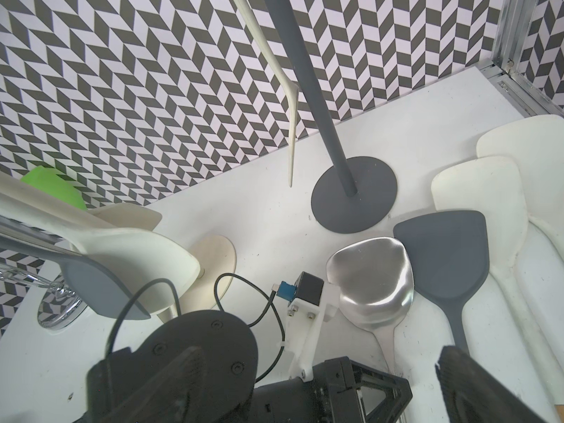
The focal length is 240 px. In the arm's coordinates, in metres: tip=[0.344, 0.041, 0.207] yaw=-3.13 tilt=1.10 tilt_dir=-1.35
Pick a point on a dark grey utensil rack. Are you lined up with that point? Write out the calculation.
Dark grey utensil rack: pixel (312, 91)
Spot straight below the gripper: (365, 374)
Error right in the picture ≈ 0.000 m
Error up in the picture ≈ 0.216 m
Picture right, in the arm's axes = (cos(yaw), sin(yaw)) = (cos(-3.13), sin(-3.13)) = (-1.000, -0.012)
Picture up, in the arm's axes = (-sin(yaw), cos(yaw)) = (0.012, -1.000)
Move = error right × picture right + error up × picture up = 0.000 × (-1.000, -0.012) + 0.216 × (0.012, -1.000) = (0.003, -0.216) m
Target = tip + move = (0.344, 0.041) + (0.003, -0.216) = (0.347, -0.175) m
Distance to move = √(0.003² + (-0.216)²) = 0.216 m
Lined up (within 0.02 m)? 0.216 ≥ 0.02, so no
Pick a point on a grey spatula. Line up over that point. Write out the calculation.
Grey spatula: pixel (447, 257)
Spot straight below the gripper: (365, 374)
Error right in the picture ≈ 0.099 m
Error up in the picture ≈ 0.103 m
Picture right, in the arm's axes = (cos(yaw), sin(yaw)) = (cos(-3.13), sin(-3.13)) = (-1.000, -0.012)
Picture up, in the arm's axes = (-sin(yaw), cos(yaw)) = (0.012, -1.000)
Move = error right × picture right + error up × picture up = 0.099 × (-1.000, -0.012) + 0.103 × (0.012, -1.000) = (-0.098, -0.104) m
Target = tip + move = (0.344, 0.041) + (-0.098, -0.104) = (0.246, -0.063) m
Distance to move = √((-0.098)² + (-0.104)²) = 0.143 m
Already lined up (within 0.02 m)? 0.143 ≥ 0.02, so no
